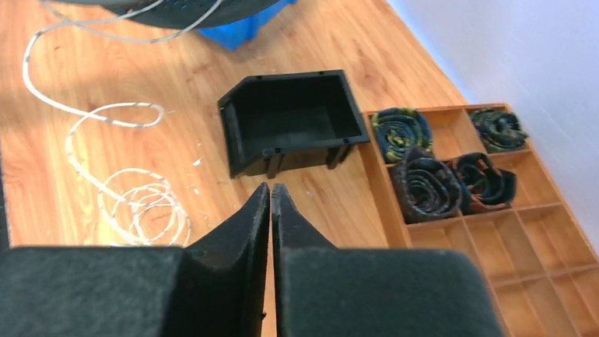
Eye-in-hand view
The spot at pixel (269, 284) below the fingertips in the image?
Yes.
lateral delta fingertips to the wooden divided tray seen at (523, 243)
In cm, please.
32.1 cm right, roughly.
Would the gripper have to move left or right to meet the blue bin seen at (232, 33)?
Confirmed: left.
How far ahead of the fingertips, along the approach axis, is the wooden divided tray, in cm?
About 10.9 cm.
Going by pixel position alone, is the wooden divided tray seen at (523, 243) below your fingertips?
Yes.
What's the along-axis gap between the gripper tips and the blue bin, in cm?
38.7 cm forward.
